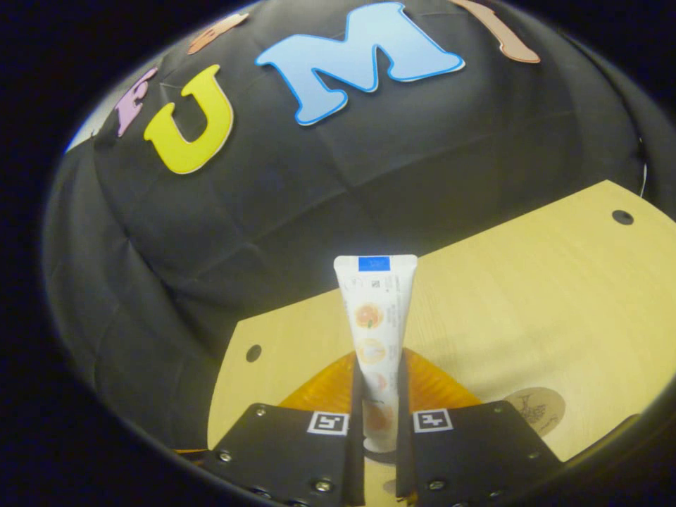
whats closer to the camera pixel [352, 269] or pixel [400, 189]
pixel [352, 269]
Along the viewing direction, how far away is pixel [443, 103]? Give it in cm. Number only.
31.2
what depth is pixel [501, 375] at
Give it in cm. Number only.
18.6
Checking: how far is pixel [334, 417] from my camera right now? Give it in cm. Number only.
6.4
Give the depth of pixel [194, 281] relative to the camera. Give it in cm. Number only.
69.0
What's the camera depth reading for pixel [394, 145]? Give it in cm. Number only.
38.9
